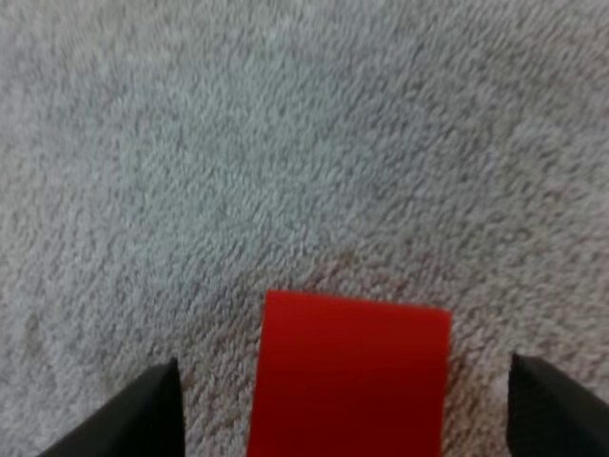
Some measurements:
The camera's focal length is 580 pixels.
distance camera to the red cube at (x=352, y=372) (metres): 0.12
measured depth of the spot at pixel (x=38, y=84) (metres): 0.18
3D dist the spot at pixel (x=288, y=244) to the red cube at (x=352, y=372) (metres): 0.05
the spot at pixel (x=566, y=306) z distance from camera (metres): 0.16
